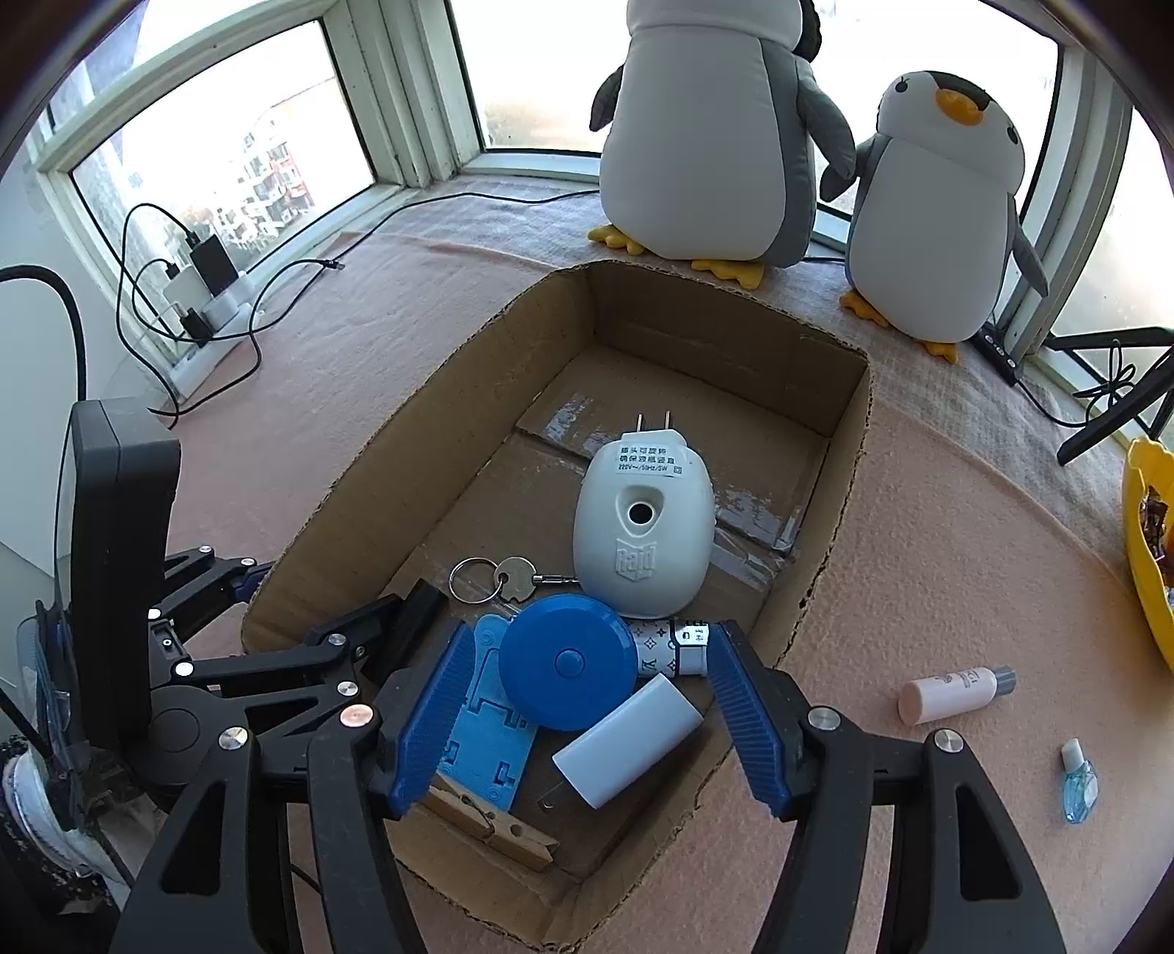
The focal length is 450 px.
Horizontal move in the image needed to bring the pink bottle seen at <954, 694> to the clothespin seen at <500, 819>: left.
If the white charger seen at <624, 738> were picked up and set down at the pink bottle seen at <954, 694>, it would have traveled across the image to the right.
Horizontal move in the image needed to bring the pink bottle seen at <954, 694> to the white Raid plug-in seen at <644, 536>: left.
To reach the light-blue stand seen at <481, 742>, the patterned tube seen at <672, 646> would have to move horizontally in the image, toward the left.
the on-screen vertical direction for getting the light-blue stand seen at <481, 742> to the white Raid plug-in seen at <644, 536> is up
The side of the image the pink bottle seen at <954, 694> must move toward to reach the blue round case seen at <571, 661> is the left.
